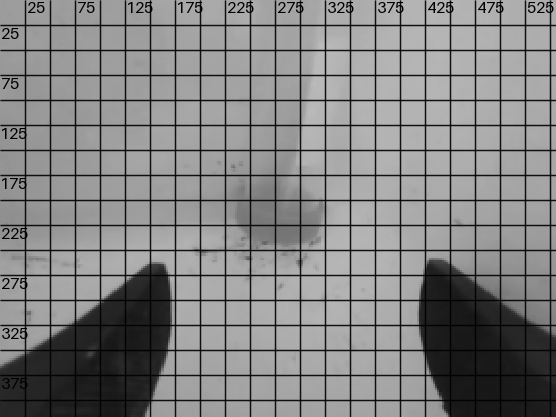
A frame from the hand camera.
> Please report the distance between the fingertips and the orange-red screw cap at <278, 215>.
~3.1 in
